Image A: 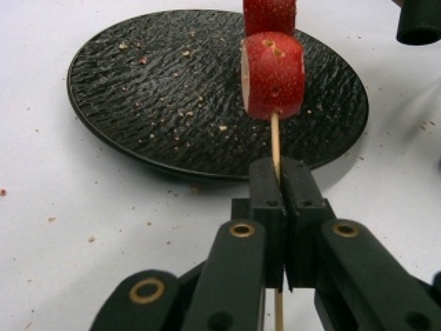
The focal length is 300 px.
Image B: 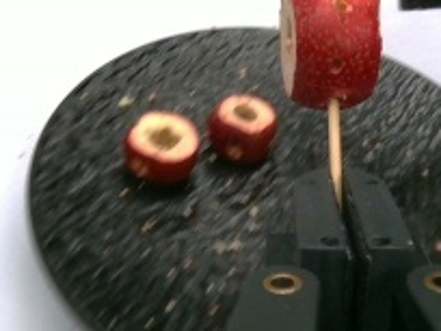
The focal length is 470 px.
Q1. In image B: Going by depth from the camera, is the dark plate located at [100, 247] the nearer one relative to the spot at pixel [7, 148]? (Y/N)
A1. Y

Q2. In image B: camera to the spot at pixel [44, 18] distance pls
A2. Looks like 0.298 m.

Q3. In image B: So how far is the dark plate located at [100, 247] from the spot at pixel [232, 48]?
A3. Looks like 0.139 m.

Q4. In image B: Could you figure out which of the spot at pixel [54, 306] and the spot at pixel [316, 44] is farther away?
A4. Probably the spot at pixel [54, 306].

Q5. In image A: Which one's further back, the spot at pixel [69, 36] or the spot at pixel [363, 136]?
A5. The spot at pixel [69, 36] is further away.

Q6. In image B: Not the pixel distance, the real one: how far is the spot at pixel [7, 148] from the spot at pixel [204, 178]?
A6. Approximately 0.089 m.

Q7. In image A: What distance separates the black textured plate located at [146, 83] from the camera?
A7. Estimated at 0.219 m.

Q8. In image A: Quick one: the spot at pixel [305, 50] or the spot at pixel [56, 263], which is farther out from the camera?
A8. The spot at pixel [305, 50] is further.

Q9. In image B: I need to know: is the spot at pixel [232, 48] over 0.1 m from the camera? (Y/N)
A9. Y

